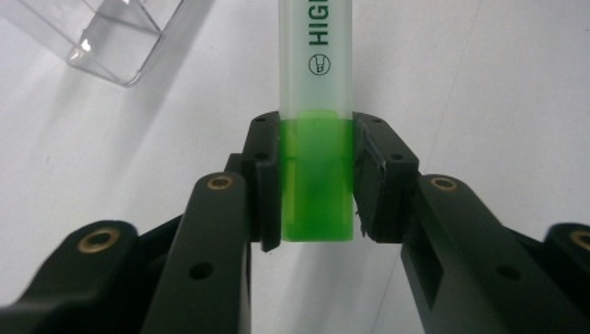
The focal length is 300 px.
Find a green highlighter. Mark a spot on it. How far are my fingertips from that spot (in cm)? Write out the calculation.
Where the fingertips would meet: at (308, 154), depth: about 10.8 cm
Green highlighter: at (313, 20), depth: about 9.1 cm
Ahead = object depth - fingertip depth = 9.1 - 10.8 = -1.7 cm
Right of the fingertips: about 0.1 cm
Down from the fingertips: about -4.0 cm
Straight-line distance = sqrt(ahead^2 + right^2 + down^2) = sqrt((-1.7)^2 + 0.1^2 + (-4.0)^2) = 4.3 cm
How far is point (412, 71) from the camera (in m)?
0.185
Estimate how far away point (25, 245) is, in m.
0.178
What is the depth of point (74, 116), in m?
0.197
